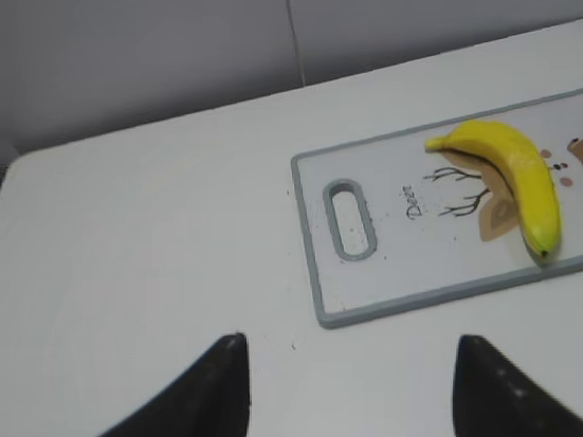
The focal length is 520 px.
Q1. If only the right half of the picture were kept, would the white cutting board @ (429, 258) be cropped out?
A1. no

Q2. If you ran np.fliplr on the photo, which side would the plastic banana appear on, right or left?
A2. left

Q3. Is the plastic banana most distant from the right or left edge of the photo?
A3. left

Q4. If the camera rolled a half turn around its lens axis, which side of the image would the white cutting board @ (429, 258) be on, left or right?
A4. left

